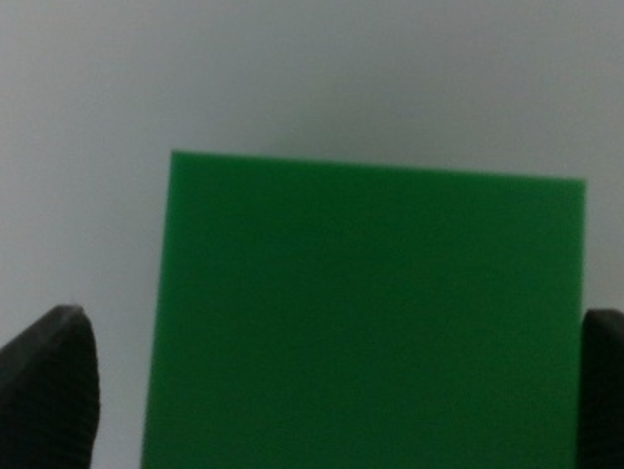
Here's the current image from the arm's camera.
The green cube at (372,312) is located 0.9 inches from the end effector's fingertips.
